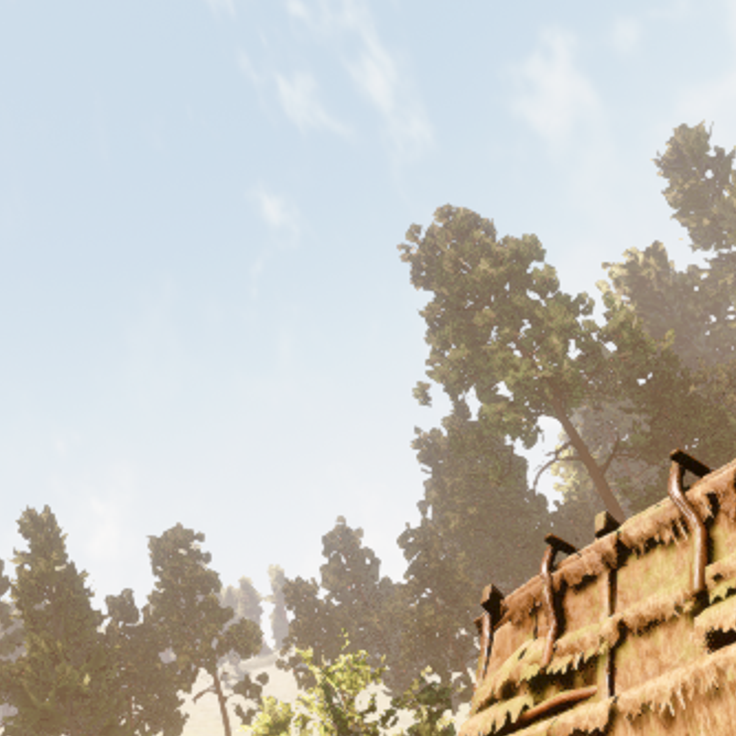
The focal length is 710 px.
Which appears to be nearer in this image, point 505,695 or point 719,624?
point 719,624

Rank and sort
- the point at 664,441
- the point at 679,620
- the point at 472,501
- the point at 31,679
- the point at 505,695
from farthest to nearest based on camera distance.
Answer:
1. the point at 472,501
2. the point at 664,441
3. the point at 31,679
4. the point at 505,695
5. the point at 679,620

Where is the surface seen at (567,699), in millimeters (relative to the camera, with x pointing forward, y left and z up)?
(7143, -2037, -3472)

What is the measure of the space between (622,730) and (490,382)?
6103 centimetres

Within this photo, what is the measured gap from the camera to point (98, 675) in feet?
169

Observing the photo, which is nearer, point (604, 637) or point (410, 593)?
point (604, 637)

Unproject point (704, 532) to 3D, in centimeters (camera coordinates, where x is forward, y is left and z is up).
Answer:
(724, -327, -170)

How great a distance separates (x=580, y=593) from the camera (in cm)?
841

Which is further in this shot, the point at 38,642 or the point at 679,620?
the point at 38,642

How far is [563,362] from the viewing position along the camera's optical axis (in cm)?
5859

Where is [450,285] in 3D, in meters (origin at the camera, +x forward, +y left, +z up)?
(70.63, -7.39, 7.14)

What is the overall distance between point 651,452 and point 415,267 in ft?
98.3

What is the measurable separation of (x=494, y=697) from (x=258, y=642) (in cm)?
5900

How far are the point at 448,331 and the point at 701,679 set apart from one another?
62064 mm

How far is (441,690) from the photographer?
32.8 meters

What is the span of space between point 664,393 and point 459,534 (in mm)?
23496

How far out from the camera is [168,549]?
6458cm

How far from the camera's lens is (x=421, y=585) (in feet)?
201

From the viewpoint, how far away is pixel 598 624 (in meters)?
7.61

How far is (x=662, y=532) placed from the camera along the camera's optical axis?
7.82 meters

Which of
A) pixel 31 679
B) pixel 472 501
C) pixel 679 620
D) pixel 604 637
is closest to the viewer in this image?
pixel 679 620

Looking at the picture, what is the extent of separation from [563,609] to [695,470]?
2173 millimetres

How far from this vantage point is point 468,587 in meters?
61.9
